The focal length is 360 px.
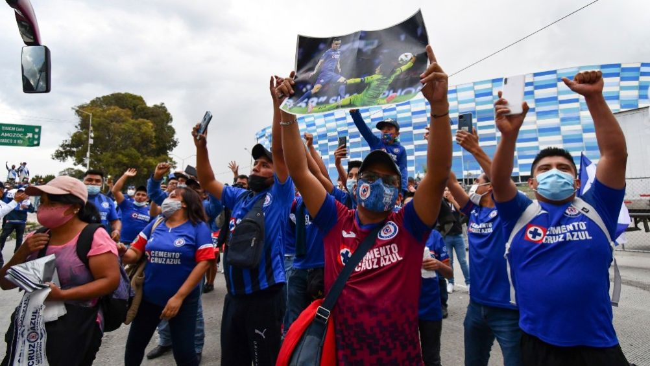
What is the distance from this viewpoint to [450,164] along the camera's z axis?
1.73 m

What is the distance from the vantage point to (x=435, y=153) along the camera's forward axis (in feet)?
5.71

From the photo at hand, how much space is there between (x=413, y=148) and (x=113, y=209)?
21.5 meters

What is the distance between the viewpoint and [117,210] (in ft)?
23.1

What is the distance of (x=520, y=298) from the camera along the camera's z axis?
7.14 ft

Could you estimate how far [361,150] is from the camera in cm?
2378

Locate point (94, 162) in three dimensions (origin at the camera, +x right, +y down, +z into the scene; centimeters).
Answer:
(-1843, -161, 2908)

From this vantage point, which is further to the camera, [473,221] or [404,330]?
[473,221]

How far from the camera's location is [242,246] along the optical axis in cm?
263

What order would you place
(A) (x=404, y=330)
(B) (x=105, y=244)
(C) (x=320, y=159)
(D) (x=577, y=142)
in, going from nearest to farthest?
(A) (x=404, y=330), (B) (x=105, y=244), (C) (x=320, y=159), (D) (x=577, y=142)

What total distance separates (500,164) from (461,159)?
22688 mm

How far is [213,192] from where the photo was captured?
326 centimetres

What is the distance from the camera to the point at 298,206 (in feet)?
13.2

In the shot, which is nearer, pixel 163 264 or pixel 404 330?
pixel 404 330

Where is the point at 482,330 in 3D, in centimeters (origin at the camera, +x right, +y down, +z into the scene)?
(124, 116, 286)

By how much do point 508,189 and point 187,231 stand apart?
261cm

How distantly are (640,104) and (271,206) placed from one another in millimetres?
27235

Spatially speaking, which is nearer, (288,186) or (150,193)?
(288,186)

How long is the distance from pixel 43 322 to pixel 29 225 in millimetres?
21211

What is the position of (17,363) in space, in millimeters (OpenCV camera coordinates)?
(-1852, 1085, 2189)

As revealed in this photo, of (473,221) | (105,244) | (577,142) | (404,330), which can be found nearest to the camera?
(404,330)

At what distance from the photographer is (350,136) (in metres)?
23.7

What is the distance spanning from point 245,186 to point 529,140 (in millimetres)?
22480
